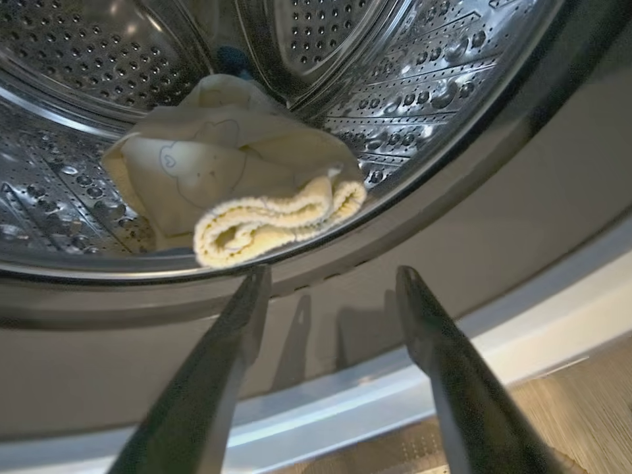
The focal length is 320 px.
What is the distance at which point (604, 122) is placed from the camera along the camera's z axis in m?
0.10

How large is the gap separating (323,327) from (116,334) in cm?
10.0

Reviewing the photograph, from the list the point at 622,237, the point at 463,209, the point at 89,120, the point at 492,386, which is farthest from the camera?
the point at 89,120

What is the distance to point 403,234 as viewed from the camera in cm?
16.4

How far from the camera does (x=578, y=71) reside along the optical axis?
104 millimetres

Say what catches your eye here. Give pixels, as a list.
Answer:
- soft pale yellow clothes (224, 178)
- steel drum (14, 164)

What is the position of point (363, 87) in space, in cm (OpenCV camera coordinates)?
(5.5, -17.1, 36.4)

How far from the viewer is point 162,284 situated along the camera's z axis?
18.5 cm

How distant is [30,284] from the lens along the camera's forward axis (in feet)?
0.52

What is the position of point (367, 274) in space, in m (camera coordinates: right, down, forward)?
(0.026, 0.020, 0.165)

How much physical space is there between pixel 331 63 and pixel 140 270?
332 mm

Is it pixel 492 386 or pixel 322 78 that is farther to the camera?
pixel 322 78

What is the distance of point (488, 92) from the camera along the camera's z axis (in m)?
0.14

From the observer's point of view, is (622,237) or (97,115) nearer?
(622,237)

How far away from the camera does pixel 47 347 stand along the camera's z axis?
5.61 inches

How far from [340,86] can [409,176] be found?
0.27m

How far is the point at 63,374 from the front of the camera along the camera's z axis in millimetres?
137

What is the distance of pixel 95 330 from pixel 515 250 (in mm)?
188
